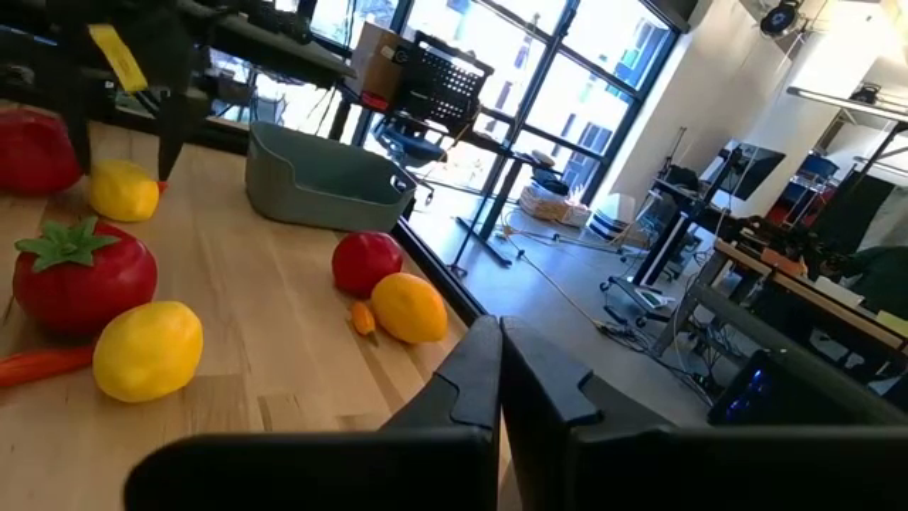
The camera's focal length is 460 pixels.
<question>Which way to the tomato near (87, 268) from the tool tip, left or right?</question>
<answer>left</answer>
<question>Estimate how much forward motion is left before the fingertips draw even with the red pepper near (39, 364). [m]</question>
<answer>about 0.111 m</answer>
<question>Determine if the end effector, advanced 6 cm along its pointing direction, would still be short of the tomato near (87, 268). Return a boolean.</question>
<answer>true</answer>
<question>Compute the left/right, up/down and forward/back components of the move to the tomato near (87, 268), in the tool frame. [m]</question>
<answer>left 0.221 m, down 0.040 m, forward 0.140 m</answer>
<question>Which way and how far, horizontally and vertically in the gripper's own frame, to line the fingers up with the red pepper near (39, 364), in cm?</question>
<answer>left 23.7 cm, down 8.3 cm</answer>
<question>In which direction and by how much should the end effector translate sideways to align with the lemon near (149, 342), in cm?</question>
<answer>left 17.8 cm</answer>
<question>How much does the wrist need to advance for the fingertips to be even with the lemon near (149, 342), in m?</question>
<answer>about 0.115 m</answer>
